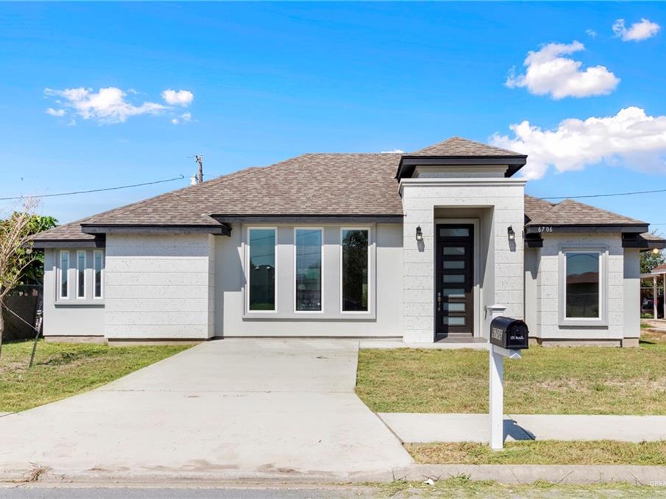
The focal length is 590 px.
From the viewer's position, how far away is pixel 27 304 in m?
19.3

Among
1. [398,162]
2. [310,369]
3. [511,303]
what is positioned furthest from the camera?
[398,162]

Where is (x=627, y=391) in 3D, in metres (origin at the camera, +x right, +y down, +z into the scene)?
(4.75, 2.29, 9.42)

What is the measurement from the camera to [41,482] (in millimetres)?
5575

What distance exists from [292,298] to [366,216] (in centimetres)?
306

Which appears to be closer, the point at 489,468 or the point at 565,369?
the point at 489,468

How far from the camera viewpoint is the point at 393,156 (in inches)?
791

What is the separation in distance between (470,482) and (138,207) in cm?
1344

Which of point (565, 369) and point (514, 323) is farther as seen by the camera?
point (565, 369)

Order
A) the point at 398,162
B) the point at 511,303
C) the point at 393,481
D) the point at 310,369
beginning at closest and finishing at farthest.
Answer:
the point at 393,481
the point at 310,369
the point at 511,303
the point at 398,162

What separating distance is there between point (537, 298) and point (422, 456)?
1066 centimetres

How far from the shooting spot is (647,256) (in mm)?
49806

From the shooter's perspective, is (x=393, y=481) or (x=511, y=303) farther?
(x=511, y=303)

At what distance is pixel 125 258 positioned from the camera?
1580 cm

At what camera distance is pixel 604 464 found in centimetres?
566

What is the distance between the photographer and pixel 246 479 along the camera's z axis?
5591 mm

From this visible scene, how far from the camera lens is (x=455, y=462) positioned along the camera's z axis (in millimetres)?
5800

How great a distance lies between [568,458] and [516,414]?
6.36ft

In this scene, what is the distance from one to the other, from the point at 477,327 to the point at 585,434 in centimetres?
980

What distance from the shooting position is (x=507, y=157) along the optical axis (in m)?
14.9

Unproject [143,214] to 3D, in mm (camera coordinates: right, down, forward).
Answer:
(-5151, -950, 16107)

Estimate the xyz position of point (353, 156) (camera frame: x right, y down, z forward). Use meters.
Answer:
(0.71, -3.20, 20.29)

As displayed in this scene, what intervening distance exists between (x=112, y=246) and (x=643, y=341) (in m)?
16.1
